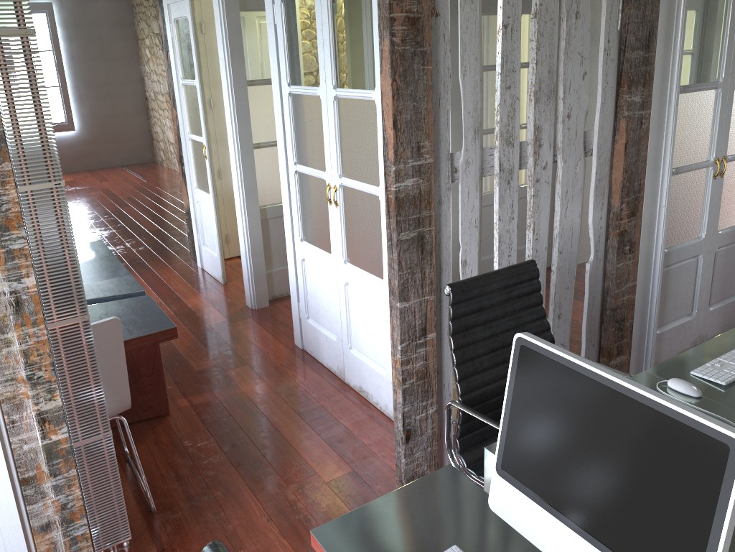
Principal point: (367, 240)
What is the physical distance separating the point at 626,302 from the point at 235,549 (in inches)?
84.6

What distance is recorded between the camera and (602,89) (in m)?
2.81

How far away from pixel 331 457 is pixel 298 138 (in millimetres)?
1679

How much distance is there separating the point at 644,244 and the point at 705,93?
0.86m

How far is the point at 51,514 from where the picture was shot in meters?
1.96

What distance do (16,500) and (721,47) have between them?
3.63m

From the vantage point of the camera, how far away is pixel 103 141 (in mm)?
10850

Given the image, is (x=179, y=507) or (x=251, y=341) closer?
(x=179, y=507)

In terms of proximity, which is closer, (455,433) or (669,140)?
(455,433)

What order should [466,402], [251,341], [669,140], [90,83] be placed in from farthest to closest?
1. [90,83]
2. [251,341]
3. [669,140]
4. [466,402]

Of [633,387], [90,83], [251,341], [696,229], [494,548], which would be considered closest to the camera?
[633,387]

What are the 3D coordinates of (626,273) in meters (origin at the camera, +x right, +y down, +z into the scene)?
(1.29, 0.16, 3.15)

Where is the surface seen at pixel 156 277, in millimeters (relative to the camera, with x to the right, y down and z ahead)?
(-1801, 318, 5415)

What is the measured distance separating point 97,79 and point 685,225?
982 centimetres

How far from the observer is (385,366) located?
3167mm

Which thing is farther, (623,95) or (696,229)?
(696,229)

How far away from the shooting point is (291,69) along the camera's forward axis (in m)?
3.42

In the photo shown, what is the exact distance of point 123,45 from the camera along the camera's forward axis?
10.7 m

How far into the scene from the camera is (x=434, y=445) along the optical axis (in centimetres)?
268

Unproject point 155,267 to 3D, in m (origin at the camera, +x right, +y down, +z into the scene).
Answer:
(-1.89, 0.24, 5.67)

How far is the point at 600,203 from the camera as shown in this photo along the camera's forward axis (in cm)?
298

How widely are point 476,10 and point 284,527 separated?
2120 millimetres

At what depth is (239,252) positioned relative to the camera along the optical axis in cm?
584
